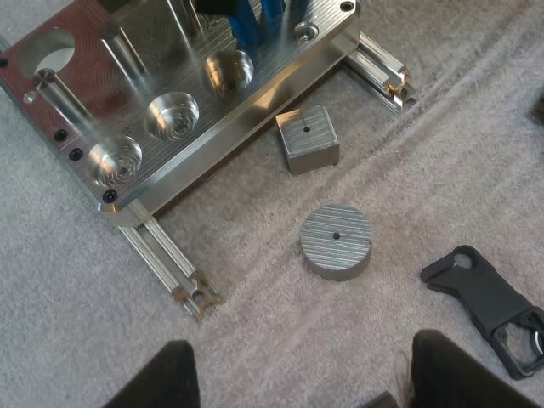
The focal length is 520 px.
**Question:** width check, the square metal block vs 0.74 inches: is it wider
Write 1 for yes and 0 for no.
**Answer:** 1

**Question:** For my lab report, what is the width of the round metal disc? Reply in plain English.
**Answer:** A gripper closing on the round metal disc needs an opening of about 1.9 inches.

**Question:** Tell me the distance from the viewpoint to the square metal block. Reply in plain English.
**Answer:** The z-distance from the camera to the square metal block is 15.3 inches.

